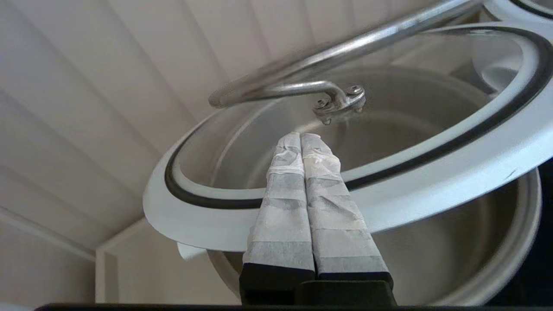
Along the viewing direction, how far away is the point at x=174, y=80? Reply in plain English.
The point at x=174, y=80 is at a depth of 392 millimeters.
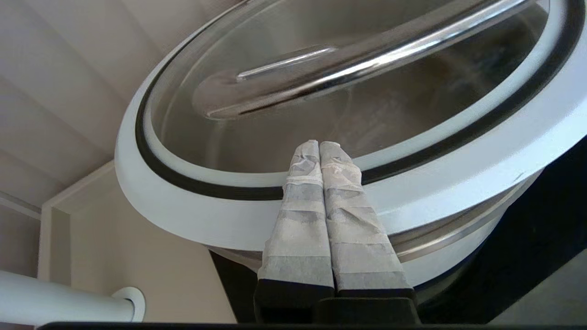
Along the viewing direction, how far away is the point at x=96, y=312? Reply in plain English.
The point at x=96, y=312 is at a depth of 268 millimeters.
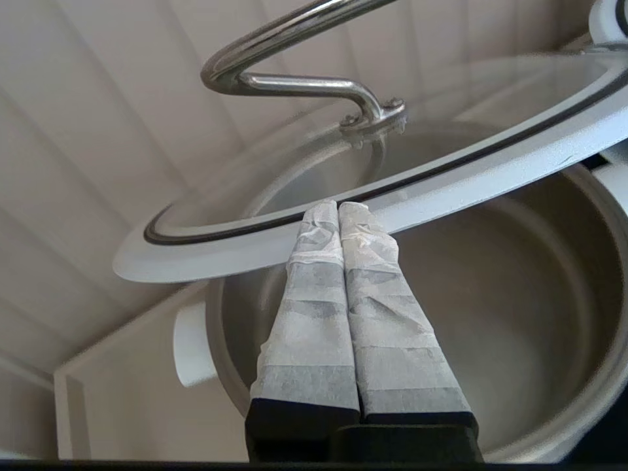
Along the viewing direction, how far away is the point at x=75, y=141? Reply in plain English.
The point at x=75, y=141 is at a depth of 380 millimeters.
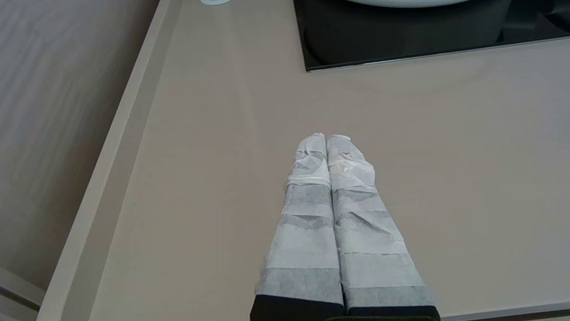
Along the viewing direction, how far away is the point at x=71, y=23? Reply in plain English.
The point at x=71, y=23 is at a depth of 363 millimeters.
